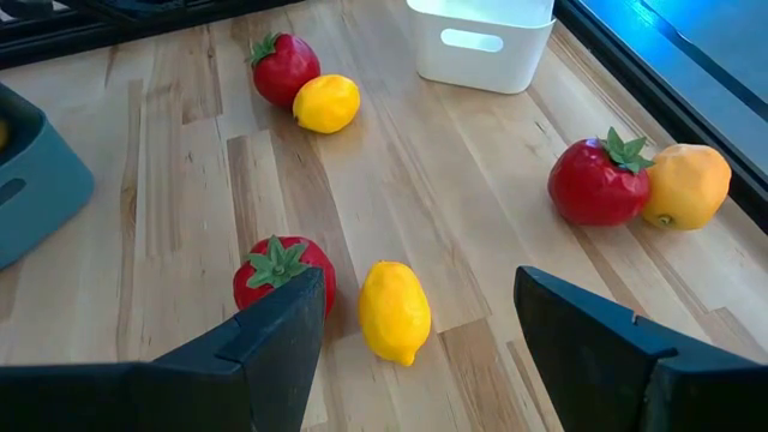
Q1. How far is the yellow fruit at column 393, row 306 from my fingertips in millimeters?
A1. Distance is 143 mm.

Q2. Tell me whether the red fruit at column 283, row 59 is left or right of the end effector.
A2. Confirmed: left.

Q3. How far forward until the jaws are level with the red fruit at column 283, row 59 in millimeters?
A3. 296 mm ahead.

Q4. Range to the white bin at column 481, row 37 in millimeters?
A4. 359 mm, roughly.

Q5. Would a move to the left bring the gripper in line with the white bin?
A5. Nope.

